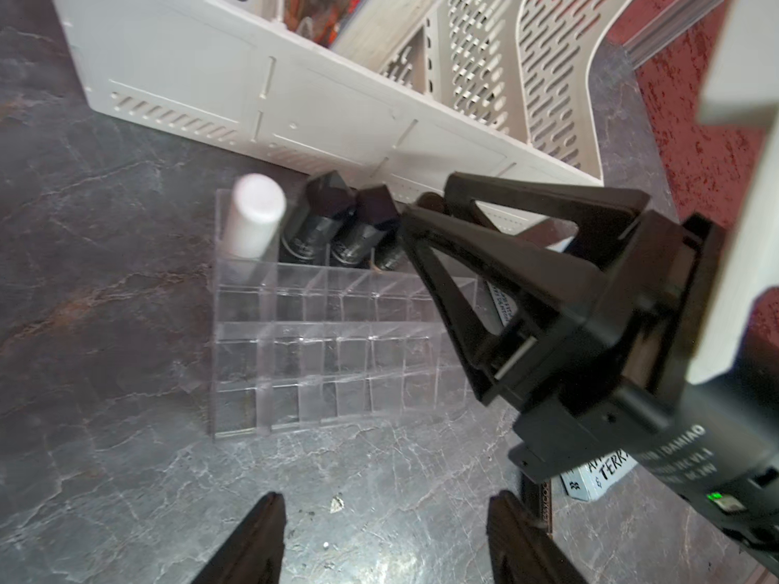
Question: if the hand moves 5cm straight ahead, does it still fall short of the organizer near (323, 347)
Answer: Yep

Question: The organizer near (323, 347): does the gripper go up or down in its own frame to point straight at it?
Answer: Down

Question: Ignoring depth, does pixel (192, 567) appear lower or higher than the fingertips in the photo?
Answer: Lower

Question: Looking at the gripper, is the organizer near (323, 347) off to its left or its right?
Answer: Left

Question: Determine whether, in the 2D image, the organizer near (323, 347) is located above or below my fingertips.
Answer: Above

